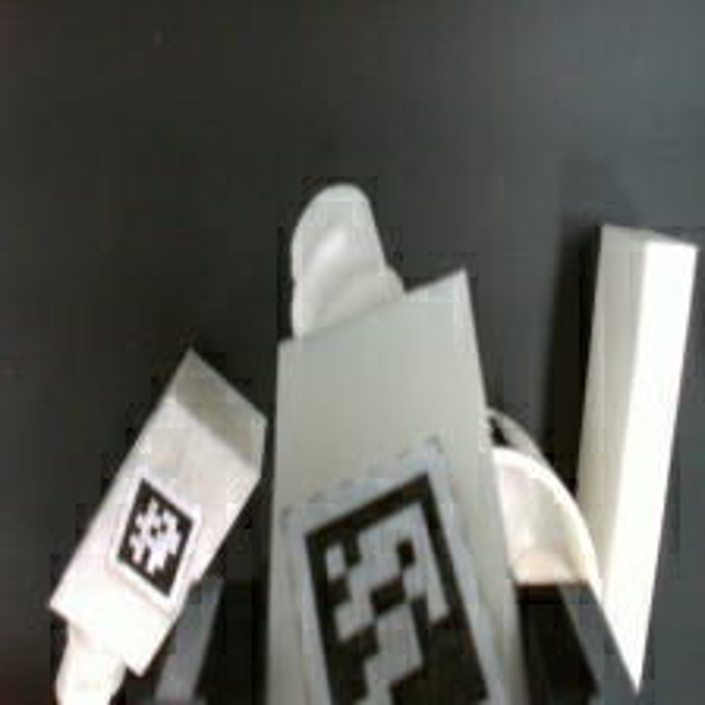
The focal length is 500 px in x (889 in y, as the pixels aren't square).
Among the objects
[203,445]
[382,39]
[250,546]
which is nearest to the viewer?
[203,445]

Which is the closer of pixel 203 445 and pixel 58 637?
pixel 203 445

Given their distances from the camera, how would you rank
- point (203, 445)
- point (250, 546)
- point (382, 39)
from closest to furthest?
point (203, 445), point (382, 39), point (250, 546)

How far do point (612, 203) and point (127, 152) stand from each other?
0.20 meters

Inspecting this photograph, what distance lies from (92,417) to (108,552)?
0.143ft

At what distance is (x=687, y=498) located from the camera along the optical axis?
9.42 inches

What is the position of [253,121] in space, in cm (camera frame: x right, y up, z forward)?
(-4.1, 5.0, 19.5)

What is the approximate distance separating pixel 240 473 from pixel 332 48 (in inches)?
3.86

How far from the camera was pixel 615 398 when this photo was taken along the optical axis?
7.99 inches

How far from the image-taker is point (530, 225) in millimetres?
212

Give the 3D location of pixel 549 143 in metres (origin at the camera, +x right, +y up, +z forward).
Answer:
(0.080, 0.048, 0.209)

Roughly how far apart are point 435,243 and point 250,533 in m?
0.11

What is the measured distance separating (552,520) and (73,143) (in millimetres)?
212

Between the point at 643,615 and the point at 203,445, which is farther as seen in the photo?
the point at 643,615

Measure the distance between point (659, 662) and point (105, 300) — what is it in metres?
0.28

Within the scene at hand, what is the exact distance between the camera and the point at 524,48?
20.3 centimetres

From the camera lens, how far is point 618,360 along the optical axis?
0.20 m

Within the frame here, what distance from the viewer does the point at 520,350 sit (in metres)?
0.22

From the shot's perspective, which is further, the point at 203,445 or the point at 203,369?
the point at 203,369

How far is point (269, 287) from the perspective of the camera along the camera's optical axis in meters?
0.20

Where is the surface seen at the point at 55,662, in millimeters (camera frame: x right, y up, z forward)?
(-132, -78, 218)

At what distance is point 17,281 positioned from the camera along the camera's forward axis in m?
0.19

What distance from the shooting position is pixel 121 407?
8.06 inches
